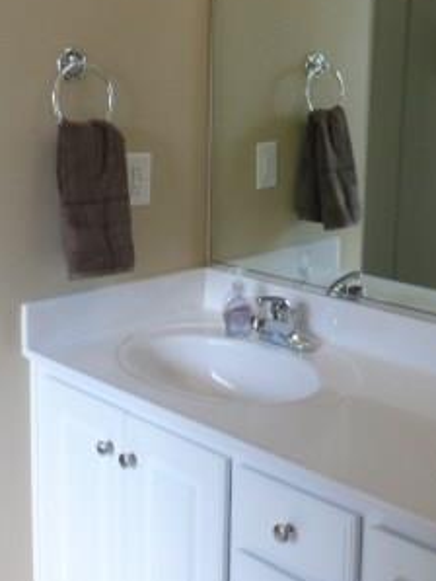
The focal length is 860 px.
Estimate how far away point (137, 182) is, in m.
2.086
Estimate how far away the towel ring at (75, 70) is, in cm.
190.0
